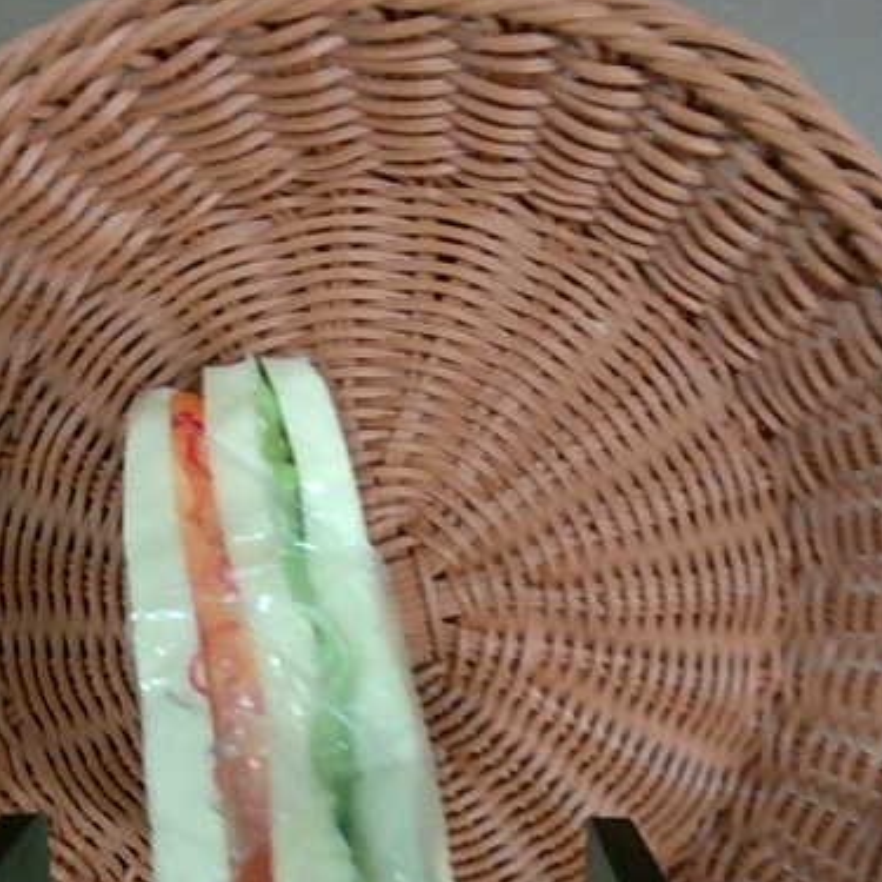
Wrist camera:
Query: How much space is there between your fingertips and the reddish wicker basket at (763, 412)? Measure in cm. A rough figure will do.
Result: about 15 cm
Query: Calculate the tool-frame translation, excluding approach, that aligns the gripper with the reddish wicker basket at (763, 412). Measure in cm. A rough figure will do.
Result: 11 cm right; 7 cm up
